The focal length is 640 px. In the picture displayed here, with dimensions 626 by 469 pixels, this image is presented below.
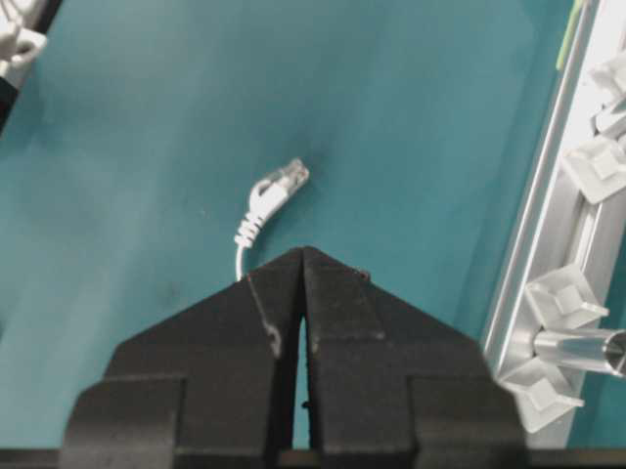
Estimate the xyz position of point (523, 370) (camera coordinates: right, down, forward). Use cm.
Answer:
(7.2, 4.3, 21.4)

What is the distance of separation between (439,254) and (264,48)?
11.0cm

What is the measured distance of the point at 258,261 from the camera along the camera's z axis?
0.249 meters

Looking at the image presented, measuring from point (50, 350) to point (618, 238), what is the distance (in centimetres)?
21.1

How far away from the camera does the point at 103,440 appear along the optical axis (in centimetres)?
6.9

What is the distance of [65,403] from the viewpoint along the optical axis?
24.1cm

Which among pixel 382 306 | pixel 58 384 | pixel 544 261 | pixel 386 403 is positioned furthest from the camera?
pixel 58 384

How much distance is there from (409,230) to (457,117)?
0.051 metres

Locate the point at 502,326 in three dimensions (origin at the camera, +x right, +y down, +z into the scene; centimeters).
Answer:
(6.8, 3.0, 22.4)

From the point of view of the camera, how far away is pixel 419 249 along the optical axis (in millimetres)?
251

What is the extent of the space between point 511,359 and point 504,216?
6.3 centimetres

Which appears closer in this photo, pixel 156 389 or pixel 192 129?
pixel 156 389

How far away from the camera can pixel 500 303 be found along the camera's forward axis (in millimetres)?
233

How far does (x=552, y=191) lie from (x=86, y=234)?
0.575 ft

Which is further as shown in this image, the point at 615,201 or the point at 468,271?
the point at 468,271

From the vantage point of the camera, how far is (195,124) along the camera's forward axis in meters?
0.256

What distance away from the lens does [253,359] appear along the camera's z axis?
0.266 ft

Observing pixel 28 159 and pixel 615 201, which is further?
pixel 28 159

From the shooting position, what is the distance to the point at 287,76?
0.260 metres

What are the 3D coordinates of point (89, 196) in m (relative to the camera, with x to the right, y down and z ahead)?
(-0.087, -0.018, 0.251)

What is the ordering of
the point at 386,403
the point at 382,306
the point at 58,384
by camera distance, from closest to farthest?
the point at 386,403 < the point at 382,306 < the point at 58,384

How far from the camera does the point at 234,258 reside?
0.249m

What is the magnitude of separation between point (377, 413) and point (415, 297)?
17.7 cm
